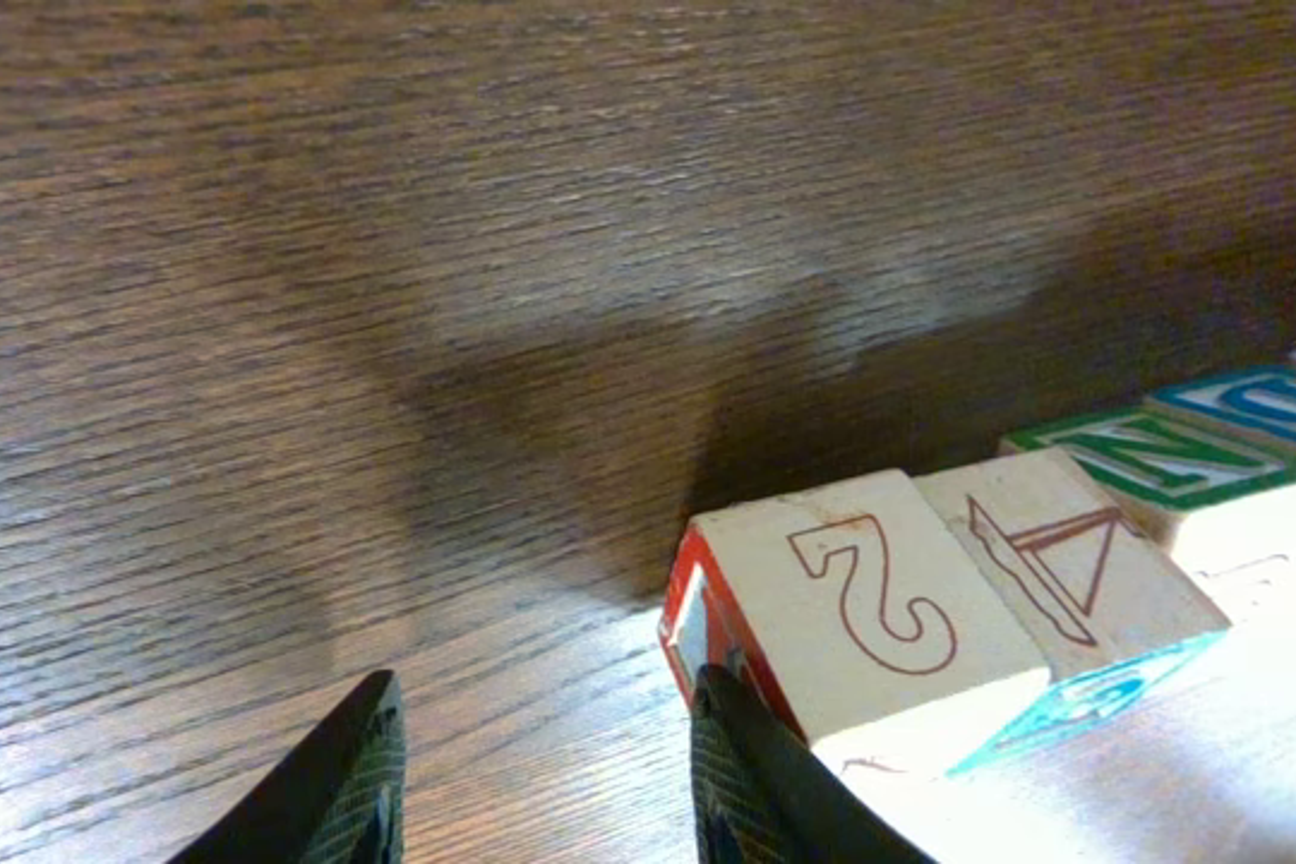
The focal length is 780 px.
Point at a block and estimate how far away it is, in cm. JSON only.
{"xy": [834, 598], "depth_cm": 9.0}
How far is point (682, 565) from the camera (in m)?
0.104
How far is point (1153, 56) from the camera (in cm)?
10.4
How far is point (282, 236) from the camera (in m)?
0.076
